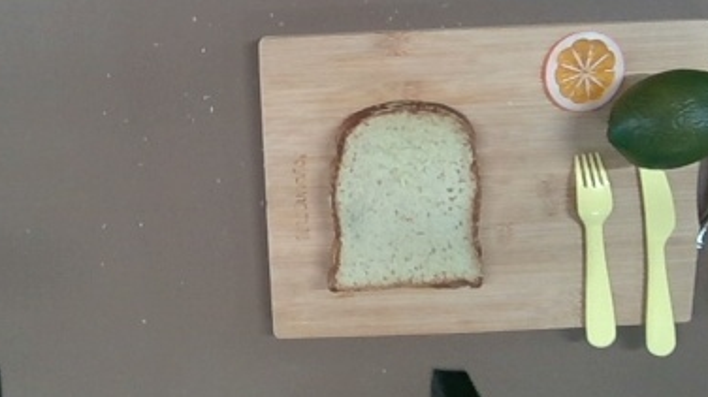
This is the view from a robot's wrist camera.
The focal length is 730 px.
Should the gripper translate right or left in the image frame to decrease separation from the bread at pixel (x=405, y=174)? right
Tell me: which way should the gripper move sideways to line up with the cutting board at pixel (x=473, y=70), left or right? right
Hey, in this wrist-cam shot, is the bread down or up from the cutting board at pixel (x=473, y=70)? down
